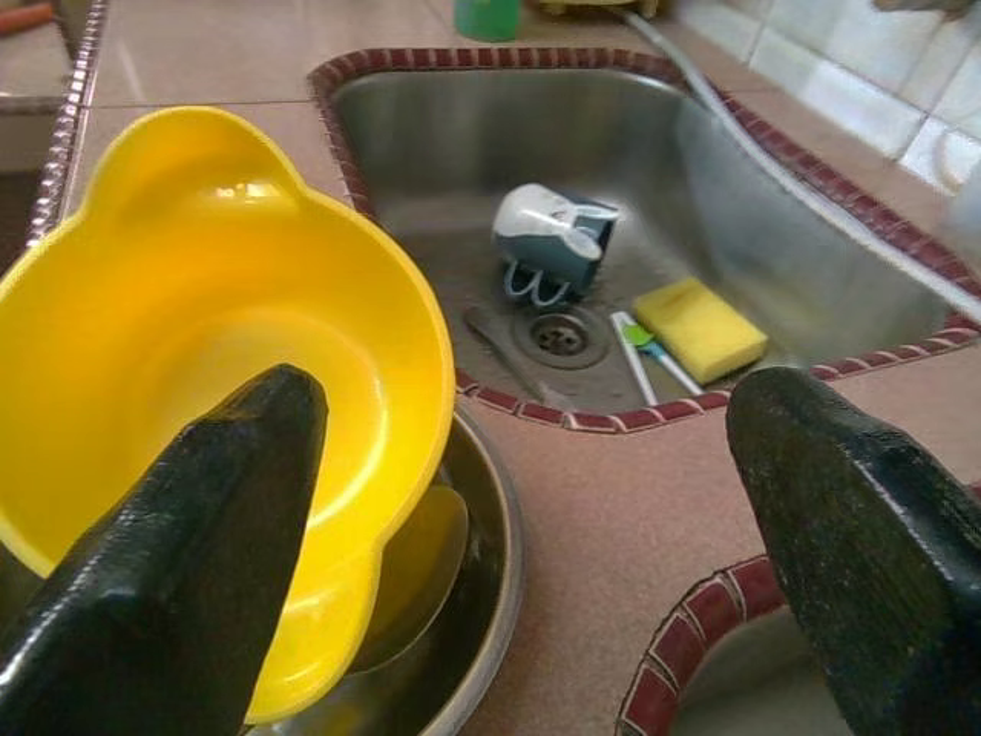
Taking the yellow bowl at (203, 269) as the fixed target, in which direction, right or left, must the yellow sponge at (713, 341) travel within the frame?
left
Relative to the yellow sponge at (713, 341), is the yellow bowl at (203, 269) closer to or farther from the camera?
closer
